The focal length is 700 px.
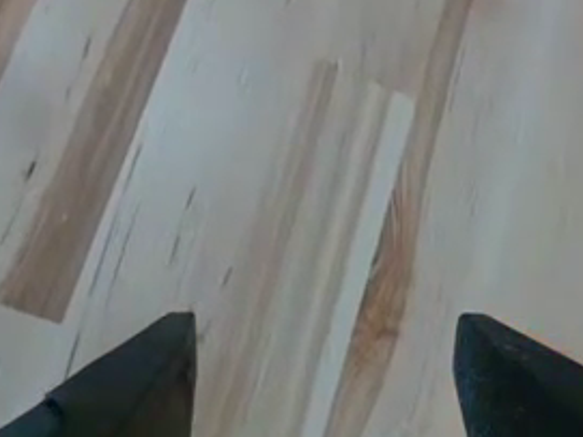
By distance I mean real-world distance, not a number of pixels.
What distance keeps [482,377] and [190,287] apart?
0.135 metres

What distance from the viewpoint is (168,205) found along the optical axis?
22.1 centimetres

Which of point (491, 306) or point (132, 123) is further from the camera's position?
point (491, 306)

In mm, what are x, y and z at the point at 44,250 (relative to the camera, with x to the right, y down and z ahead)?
(-75, 10, 208)

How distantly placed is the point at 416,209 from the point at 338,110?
4.4 cm

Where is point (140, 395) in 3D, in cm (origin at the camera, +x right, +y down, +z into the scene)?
(-1.6, 1.9, 7.5)

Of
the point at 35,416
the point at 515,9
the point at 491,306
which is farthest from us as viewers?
the point at 515,9

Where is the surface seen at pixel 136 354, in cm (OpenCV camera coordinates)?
(-2.0, 1.7, 8.7)

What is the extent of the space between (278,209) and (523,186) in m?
0.094

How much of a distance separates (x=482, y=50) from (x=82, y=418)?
0.231 meters

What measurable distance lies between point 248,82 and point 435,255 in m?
0.088

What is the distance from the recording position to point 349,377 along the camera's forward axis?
0.229 metres

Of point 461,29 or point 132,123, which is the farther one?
point 461,29

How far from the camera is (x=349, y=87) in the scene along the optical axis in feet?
0.806

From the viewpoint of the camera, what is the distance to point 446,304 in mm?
242

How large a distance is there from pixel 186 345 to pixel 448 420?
16.6 centimetres

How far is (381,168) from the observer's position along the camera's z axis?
0.244 meters

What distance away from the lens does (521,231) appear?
0.255 metres

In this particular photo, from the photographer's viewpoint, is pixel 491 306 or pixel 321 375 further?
pixel 491 306

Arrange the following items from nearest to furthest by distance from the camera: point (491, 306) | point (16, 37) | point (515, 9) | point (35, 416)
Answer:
1. point (35, 416)
2. point (16, 37)
3. point (491, 306)
4. point (515, 9)

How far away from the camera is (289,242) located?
0.756ft

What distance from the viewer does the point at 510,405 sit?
0.089 metres

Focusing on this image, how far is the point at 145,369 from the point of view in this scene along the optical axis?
0.082 meters
